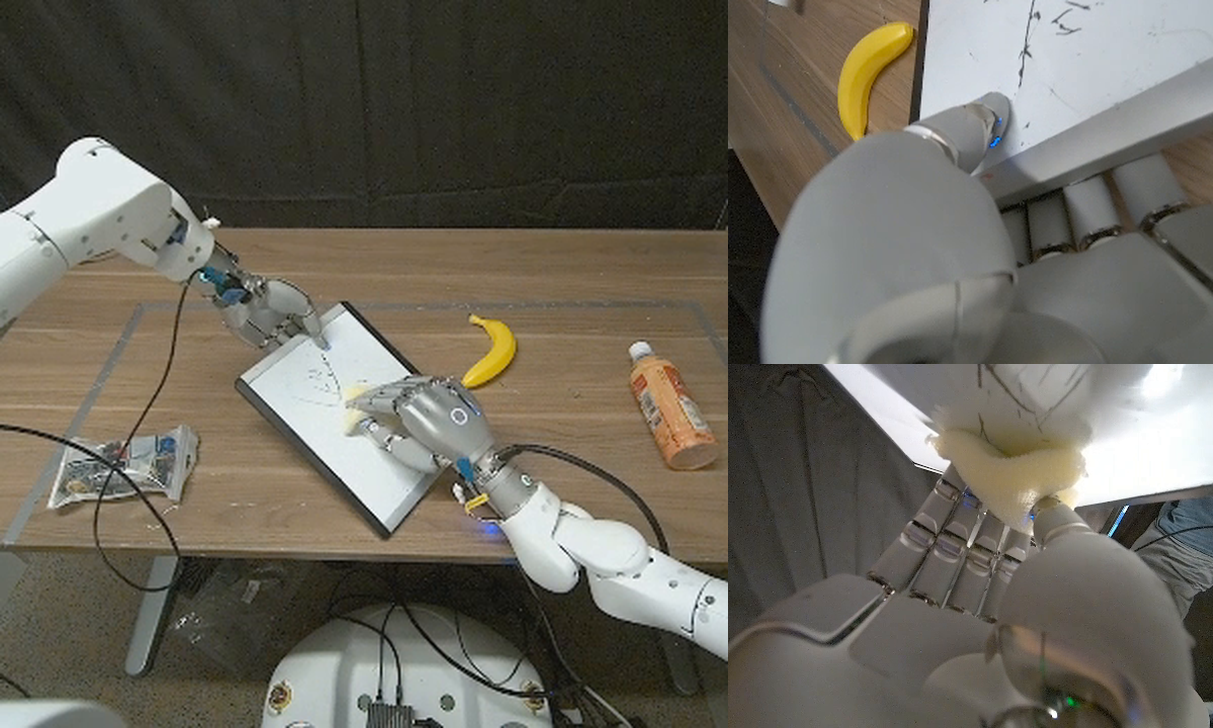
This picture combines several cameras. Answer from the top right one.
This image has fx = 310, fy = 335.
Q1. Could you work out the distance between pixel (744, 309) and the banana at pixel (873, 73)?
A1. 17.1 inches

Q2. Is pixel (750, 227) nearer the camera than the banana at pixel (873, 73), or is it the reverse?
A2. the banana at pixel (873, 73)

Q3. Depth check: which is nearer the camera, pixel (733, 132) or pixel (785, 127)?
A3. pixel (785, 127)

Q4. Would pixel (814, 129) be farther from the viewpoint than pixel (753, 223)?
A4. no

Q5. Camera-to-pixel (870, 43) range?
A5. 13.7 inches

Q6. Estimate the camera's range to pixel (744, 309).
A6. 21.7 inches

